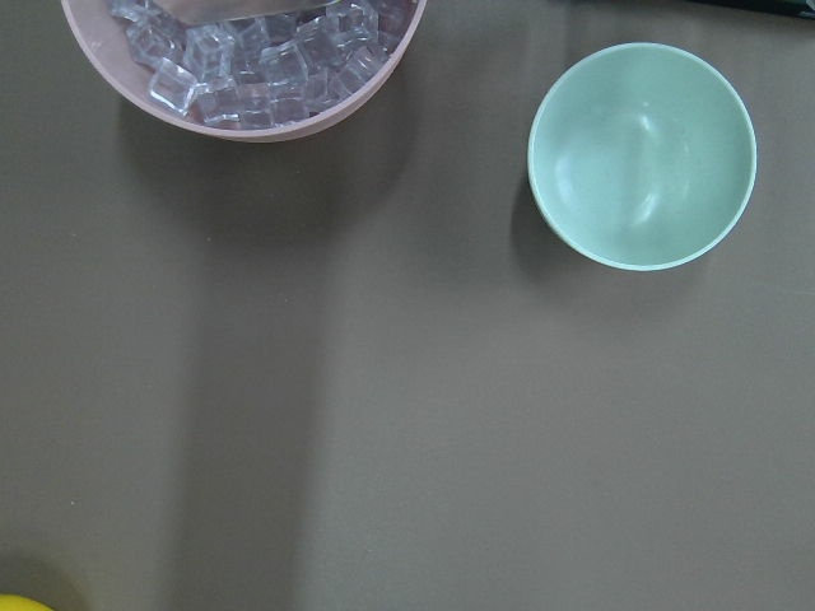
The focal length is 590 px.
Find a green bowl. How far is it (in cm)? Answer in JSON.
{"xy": [643, 136], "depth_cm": 39.7}
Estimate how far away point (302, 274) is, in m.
0.404
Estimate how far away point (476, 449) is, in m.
0.404
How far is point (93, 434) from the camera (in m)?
0.401
